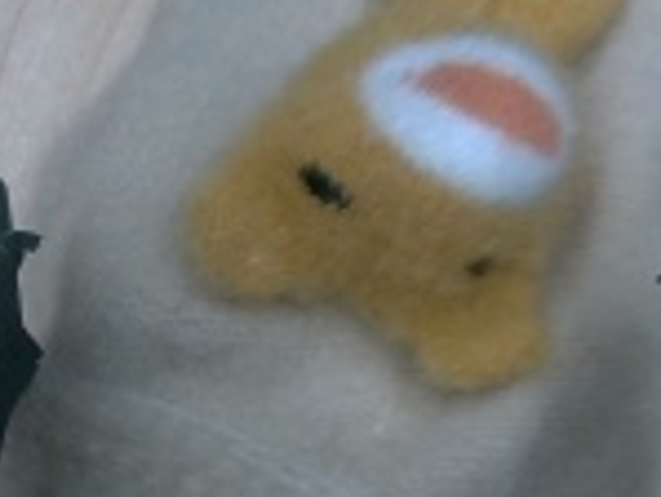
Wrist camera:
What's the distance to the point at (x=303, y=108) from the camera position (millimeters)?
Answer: 103 mm
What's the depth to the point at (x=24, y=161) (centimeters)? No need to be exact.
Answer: 15 cm
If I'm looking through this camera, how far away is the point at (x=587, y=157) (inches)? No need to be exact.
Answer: 5 in
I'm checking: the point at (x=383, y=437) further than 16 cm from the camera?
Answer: nope
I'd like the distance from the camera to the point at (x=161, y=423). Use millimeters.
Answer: 99 mm
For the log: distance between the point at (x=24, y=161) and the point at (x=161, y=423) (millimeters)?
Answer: 72 mm
